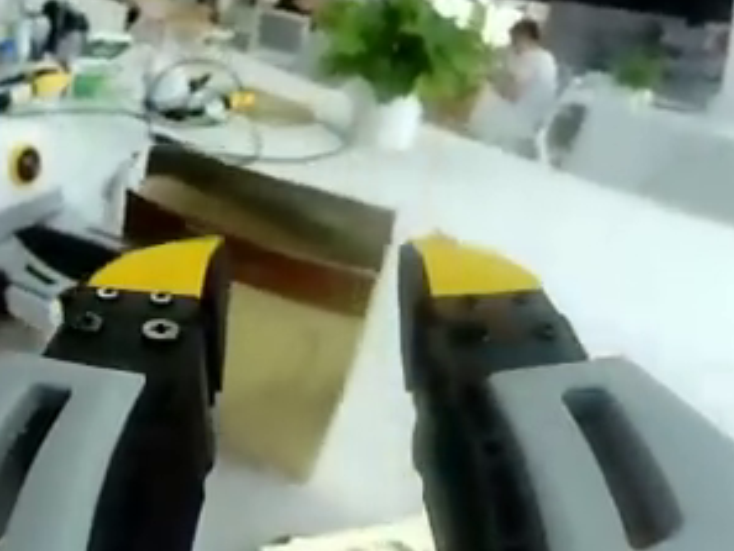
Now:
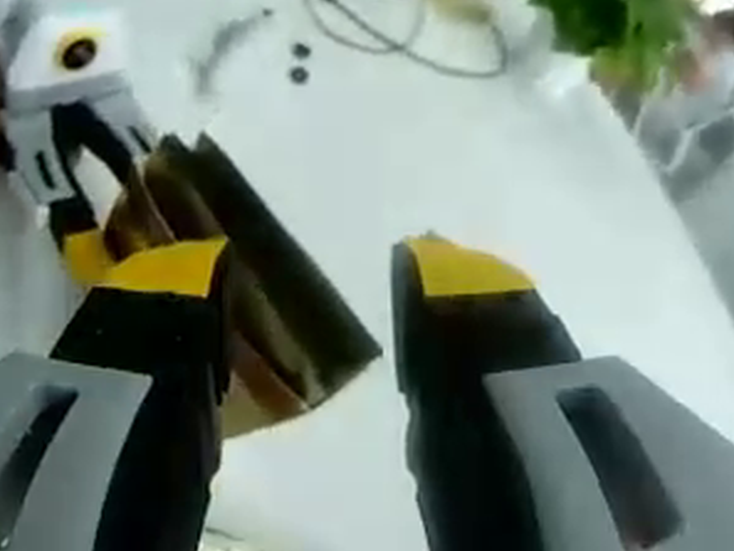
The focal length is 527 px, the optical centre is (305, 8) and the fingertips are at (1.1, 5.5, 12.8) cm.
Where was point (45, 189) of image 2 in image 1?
[47, 286]
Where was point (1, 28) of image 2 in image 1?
out of view
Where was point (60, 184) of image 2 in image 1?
[58, 279]
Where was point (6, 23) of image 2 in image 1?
out of view
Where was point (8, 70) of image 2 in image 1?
out of view
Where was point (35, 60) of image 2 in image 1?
out of view
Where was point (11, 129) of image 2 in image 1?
out of view
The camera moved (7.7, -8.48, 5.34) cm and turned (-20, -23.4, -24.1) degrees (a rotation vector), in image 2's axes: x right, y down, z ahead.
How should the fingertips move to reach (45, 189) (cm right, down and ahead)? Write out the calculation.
In image 1: (47, 286)
Lens distortion: too large to triangulate
Estimated depth: about 23.9 cm
Right of the camera: about -13.6 cm
Down from the camera: about 9.5 cm
From the fingertips = (right, down, depth) - fingertips = (-13.6, 9.5, 23.9) - (1.1, 5.5, 12.8) = (-14.7, 4.0, 11.1) cm
Is that point where the fingertips would close? no
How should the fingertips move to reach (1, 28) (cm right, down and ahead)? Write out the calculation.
In image 1: out of view, so can't triangulate
Estimated depth: about 25.8 cm
Right of the camera: about -17.0 cm
Down from the camera: about 1.1 cm
From the fingertips = (right, down, depth) - fingertips = (-17.0, 1.1, 25.8) - (1.1, 5.5, 12.8) = (-18.1, -4.4, 13.0) cm
Is that point where the fingertips would close? no
